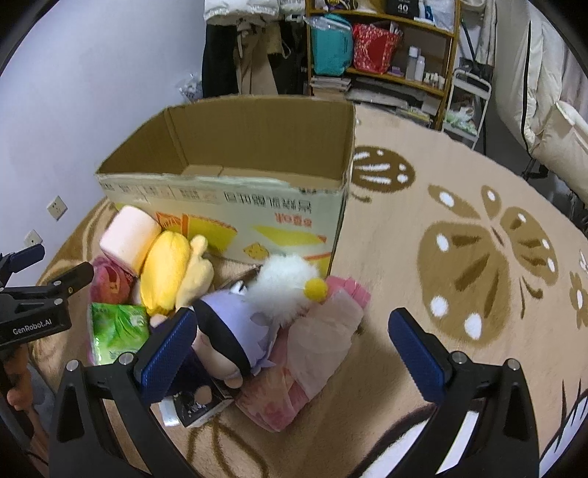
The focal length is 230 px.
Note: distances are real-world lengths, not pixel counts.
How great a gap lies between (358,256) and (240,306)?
125 mm

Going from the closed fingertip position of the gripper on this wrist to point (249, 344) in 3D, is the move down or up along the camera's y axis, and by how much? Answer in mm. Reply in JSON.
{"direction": "down", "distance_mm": 31}

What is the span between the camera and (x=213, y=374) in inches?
5.02

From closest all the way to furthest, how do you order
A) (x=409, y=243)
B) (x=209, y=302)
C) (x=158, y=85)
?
(x=209, y=302) → (x=409, y=243) → (x=158, y=85)

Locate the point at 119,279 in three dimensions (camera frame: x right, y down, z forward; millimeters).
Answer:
(-173, 35, 176)

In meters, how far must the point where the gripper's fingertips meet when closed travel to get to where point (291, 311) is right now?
0.029

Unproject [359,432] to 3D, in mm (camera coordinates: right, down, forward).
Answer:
(51, 146, 125)

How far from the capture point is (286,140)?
24.7cm

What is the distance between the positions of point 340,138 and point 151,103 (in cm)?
112.6

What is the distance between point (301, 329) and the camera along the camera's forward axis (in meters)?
0.153

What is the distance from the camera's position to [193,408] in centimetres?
11.8

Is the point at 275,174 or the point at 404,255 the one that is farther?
the point at 275,174

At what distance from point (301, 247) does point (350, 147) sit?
0.084 m

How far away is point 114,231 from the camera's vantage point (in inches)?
6.30

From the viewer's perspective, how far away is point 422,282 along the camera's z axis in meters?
0.199

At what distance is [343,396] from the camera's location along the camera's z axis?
0.478 feet

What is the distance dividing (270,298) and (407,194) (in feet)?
0.736

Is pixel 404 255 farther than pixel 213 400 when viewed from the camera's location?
Yes

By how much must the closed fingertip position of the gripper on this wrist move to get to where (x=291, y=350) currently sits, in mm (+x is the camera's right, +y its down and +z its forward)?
(-2, 39, 18)

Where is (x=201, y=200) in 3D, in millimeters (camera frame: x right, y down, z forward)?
(-64, -31, 147)

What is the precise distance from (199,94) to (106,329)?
3.872ft

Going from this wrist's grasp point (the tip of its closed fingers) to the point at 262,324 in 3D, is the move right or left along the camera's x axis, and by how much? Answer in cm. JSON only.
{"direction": "left", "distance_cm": 2.3}

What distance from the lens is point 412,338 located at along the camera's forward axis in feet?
0.256

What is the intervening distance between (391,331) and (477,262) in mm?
200

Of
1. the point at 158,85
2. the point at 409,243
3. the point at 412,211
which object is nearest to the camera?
the point at 409,243

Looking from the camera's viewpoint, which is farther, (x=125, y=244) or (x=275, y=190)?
(x=125, y=244)

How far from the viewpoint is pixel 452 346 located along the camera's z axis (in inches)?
6.18
